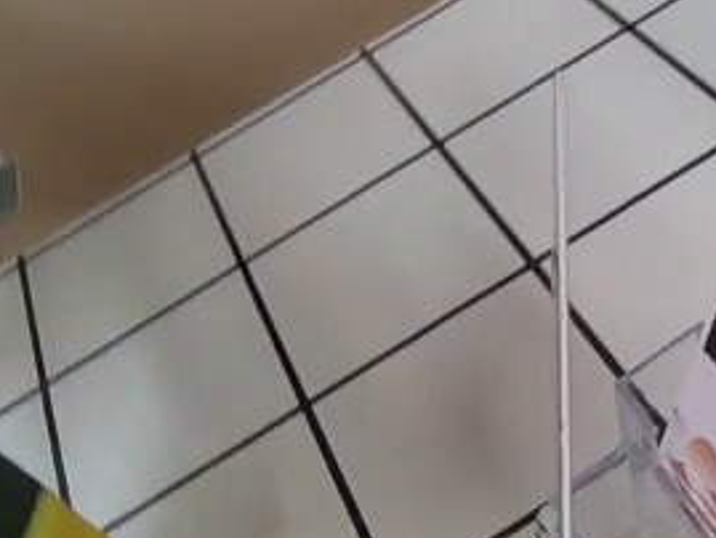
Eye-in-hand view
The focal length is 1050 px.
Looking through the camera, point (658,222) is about 38 cm away.
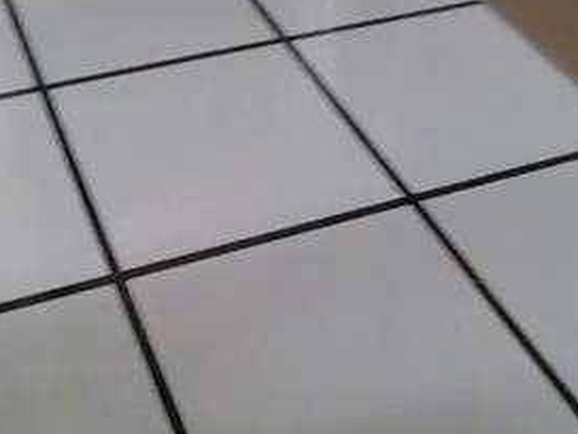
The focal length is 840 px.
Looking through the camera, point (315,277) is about 25 cm away.
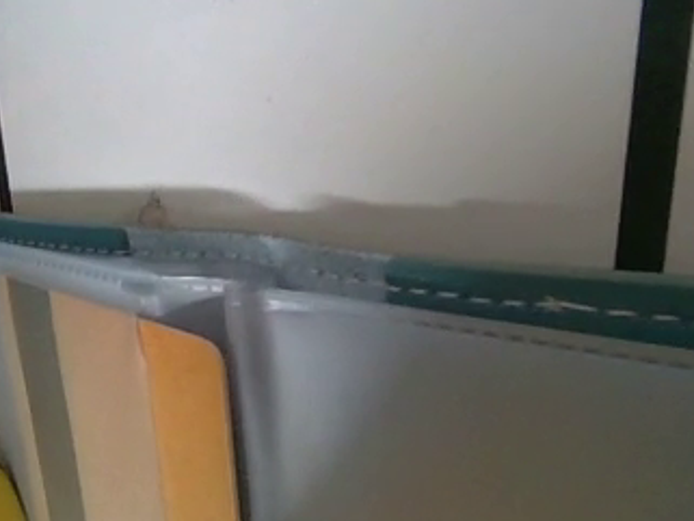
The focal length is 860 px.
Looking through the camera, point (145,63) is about 10 cm away.
